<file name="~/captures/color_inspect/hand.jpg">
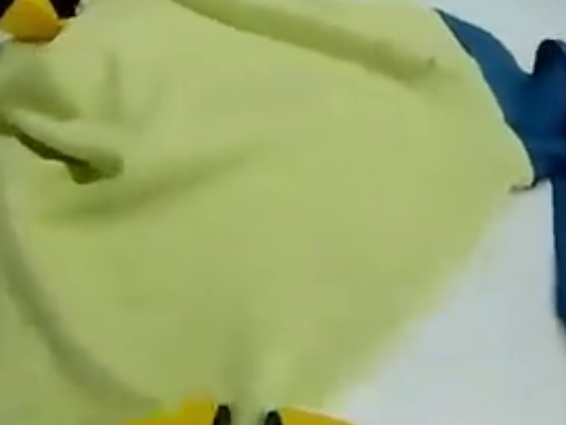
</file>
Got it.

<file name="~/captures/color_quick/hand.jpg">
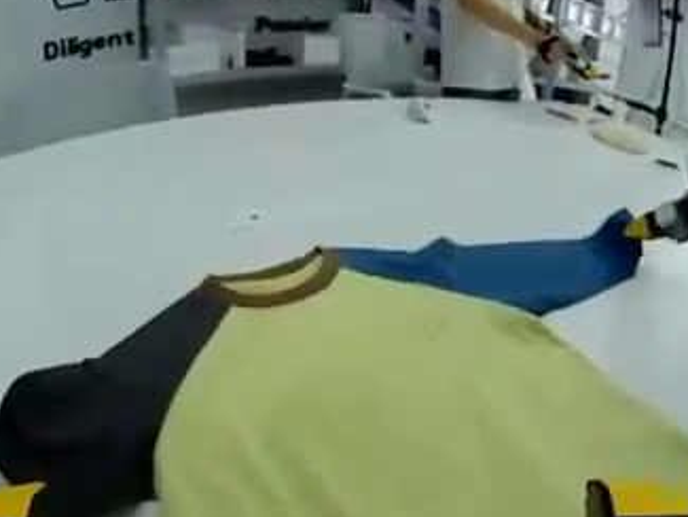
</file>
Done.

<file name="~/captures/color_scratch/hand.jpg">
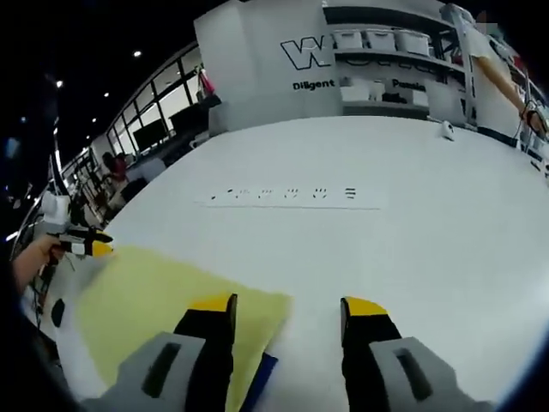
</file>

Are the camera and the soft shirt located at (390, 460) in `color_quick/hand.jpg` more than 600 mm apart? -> no
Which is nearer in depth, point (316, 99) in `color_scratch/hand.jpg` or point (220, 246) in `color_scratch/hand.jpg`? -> point (220, 246) in `color_scratch/hand.jpg`
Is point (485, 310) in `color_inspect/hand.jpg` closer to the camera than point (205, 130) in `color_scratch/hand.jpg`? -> yes
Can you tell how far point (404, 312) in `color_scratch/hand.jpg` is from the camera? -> 104 mm
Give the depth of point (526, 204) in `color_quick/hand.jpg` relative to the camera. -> 639 mm
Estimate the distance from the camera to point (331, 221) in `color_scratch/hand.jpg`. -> 202 mm
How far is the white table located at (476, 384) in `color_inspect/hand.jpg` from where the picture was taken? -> 135 mm
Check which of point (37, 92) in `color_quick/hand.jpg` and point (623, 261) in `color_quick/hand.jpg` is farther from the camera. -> point (37, 92) in `color_quick/hand.jpg`
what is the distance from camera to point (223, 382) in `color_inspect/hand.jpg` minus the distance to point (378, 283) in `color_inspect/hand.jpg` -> -36 mm
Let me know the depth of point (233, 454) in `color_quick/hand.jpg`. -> 253 mm
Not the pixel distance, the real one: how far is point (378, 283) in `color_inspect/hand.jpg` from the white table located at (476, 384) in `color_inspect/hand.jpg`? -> 52 mm
